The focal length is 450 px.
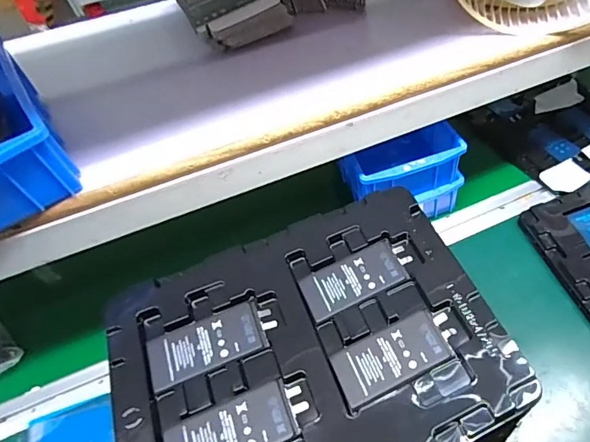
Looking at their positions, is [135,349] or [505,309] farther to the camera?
[505,309]

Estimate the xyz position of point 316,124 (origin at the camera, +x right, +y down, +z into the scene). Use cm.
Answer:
(2.2, -8.6, 40.1)

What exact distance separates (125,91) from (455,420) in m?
0.42

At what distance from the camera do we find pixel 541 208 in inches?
20.59

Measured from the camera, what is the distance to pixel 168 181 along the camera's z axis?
0.40 meters

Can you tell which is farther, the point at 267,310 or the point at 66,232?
the point at 66,232

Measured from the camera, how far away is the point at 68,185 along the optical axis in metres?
0.38

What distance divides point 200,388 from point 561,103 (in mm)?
652

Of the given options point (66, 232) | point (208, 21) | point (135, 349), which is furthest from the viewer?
point (208, 21)

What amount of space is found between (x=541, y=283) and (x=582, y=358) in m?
0.10

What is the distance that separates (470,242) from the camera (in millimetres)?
532

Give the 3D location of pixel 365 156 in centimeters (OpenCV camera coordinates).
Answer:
(9.8, -8.7, 59.6)

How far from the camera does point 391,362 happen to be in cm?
32.1

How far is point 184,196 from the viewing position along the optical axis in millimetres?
414

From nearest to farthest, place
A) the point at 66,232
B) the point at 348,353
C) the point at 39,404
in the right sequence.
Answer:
1. the point at 348,353
2. the point at 66,232
3. the point at 39,404

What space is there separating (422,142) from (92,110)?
14.93 inches

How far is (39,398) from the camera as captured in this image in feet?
1.81

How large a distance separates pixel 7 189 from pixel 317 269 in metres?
0.23

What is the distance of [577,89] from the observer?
25.77 inches

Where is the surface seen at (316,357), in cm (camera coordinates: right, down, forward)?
(1.9, 10.2, 33.6)

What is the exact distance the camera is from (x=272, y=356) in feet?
1.14

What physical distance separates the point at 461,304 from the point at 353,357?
0.09 meters

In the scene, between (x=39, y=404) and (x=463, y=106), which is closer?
(x=463, y=106)
